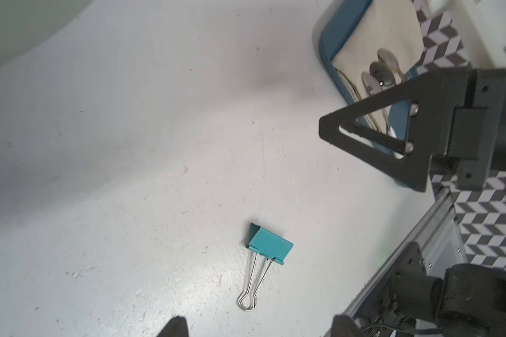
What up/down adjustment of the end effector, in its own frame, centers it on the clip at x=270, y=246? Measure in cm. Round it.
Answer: 11 down
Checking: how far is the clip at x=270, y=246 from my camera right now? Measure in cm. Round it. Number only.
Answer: 29
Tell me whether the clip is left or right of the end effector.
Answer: right
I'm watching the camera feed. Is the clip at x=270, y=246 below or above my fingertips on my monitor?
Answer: above
